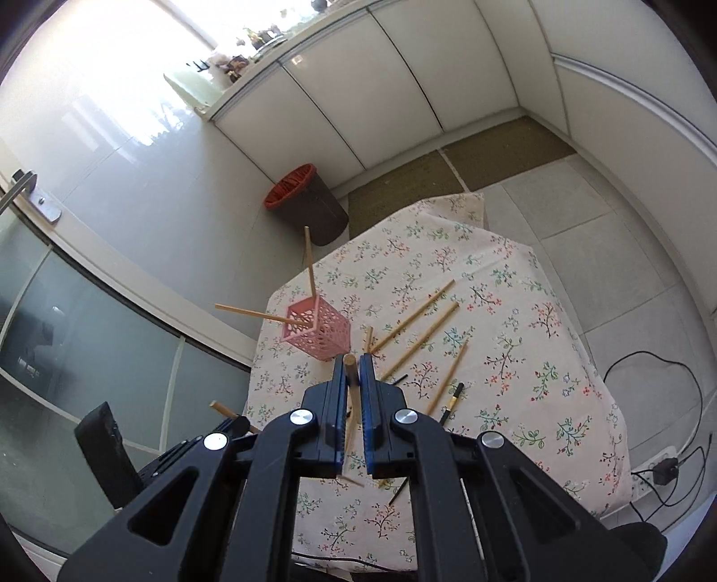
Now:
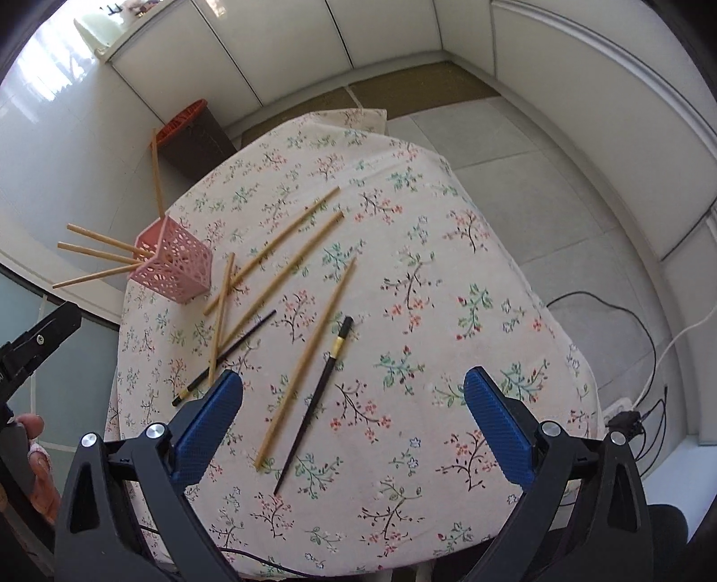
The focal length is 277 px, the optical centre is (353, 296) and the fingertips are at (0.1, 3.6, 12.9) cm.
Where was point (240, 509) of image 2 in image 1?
[356, 516]
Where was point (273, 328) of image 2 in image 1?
[405, 387]
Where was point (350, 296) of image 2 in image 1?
[462, 368]
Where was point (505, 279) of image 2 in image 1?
[568, 358]
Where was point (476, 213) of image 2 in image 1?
[553, 304]
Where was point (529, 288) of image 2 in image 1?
[587, 360]
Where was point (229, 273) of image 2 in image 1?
[369, 342]
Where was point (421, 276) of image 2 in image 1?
[512, 355]
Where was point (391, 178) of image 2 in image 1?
[493, 274]
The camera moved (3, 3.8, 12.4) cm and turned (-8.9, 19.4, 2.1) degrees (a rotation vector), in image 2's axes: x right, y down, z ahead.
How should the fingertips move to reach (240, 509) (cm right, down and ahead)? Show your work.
Same point in image 1: (356, 516)
Lens distortion: large, but it has little effect on this depth
Without the rotation = (356, 516) rotated by (8.9, -19.4, -2.1) degrees = (271, 463)
Shift in y = 463 − 509 = -46 px
Pixels from centre = 463 − 296 = 167 px
Depth = (focal length × move down − pixels from centre × move ahead) / shift = (277 × 3.8 − 167 × 12.4) / (-46) = (1052.6 − 2070.8) / (-46) = -1018.2 / (-46) = 22.1 cm
Right of the camera ≈ -12.7 cm
Down from the camera ≈ 24.0 cm
From the fingertips = (right, down, depth) − fingertips = (-12.7, 24.0, 22.1) − (0.1, 3.6, 12.9) = (-12.8, 20.4, 9.2) cm
Between the fingers? no
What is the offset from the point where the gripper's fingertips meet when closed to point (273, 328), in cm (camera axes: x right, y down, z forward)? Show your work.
Same point in image 1: (405, 387)
Lens distortion: too large to triangulate
Estimated depth ≈ 28.8 cm
Right of the camera ≈ -8.7 cm
Down from the camera ≈ 3.5 cm
From the fingertips = (right, down, depth) − fingertips = (-8.7, 3.5, 28.8) − (0.1, 3.6, 12.9) = (-8.8, -0.1, 15.9) cm
Between the fingers? no
